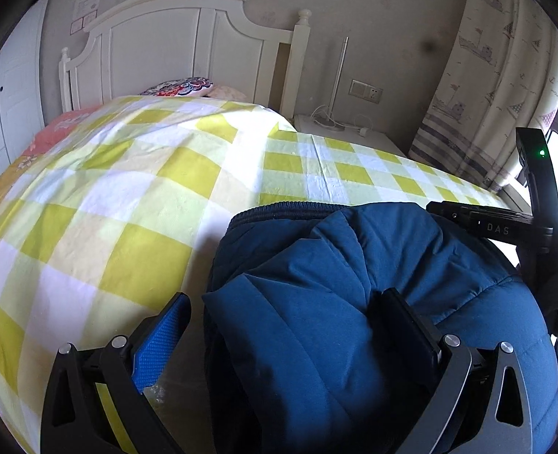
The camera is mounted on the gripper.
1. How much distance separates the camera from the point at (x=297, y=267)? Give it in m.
0.100 m, roughly.
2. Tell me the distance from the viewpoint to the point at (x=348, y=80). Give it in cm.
About 92.6 cm from the camera.
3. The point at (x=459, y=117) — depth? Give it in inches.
Estimated at 26.9 in.
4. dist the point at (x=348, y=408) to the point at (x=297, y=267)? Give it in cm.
About 6.5 cm apart.
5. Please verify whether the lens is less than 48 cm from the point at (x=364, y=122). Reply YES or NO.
NO
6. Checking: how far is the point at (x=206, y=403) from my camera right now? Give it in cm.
The camera is 9.7 cm from the point at (x=206, y=403).
